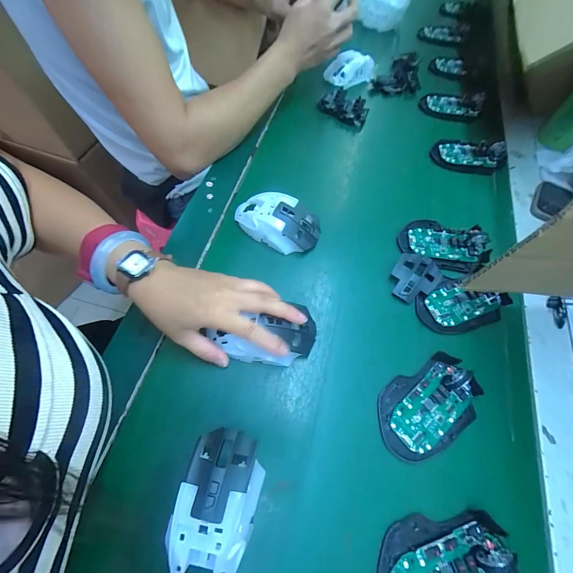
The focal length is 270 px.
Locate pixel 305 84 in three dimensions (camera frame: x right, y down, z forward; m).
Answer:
(0.035, -0.370, 0.500)

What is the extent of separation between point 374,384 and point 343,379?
3.3cm

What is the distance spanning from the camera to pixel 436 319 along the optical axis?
0.32 m

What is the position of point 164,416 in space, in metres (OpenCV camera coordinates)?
(-0.129, 0.138, 0.287)

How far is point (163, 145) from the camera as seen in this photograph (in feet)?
1.20

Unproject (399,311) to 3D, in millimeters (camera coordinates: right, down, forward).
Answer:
(138, 30, 332)

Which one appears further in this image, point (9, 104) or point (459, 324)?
point (9, 104)

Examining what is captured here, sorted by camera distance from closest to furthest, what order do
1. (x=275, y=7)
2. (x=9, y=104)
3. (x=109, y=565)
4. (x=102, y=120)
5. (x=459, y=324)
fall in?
(x=109, y=565), (x=459, y=324), (x=102, y=120), (x=275, y=7), (x=9, y=104)

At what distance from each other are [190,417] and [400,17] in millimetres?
899

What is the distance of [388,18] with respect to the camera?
597 mm

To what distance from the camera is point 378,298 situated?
13.34 inches

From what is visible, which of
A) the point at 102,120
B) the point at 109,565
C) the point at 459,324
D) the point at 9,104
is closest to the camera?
the point at 109,565

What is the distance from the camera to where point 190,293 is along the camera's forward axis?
0.25m

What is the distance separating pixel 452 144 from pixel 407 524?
1.695ft

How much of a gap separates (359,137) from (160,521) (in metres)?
0.57

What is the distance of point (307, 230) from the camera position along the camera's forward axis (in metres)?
0.35

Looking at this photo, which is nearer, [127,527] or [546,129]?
[127,527]

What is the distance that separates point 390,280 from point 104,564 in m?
0.38

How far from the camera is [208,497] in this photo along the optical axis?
0.21 metres

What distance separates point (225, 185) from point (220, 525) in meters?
0.39

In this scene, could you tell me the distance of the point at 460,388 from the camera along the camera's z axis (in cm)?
27.4

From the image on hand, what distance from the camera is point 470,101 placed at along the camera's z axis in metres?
0.49

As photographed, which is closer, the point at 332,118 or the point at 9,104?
the point at 332,118
